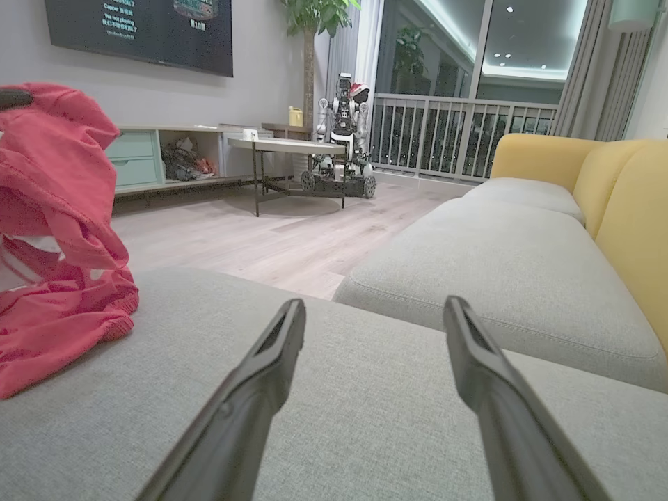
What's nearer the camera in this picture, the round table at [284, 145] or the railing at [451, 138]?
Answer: The round table.
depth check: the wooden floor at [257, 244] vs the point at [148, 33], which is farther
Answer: The point at [148, 33].
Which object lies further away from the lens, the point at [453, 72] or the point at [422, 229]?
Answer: The point at [453, 72].
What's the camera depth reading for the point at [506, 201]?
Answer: 4.9 feet.
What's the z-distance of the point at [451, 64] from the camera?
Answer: 12.2 feet.
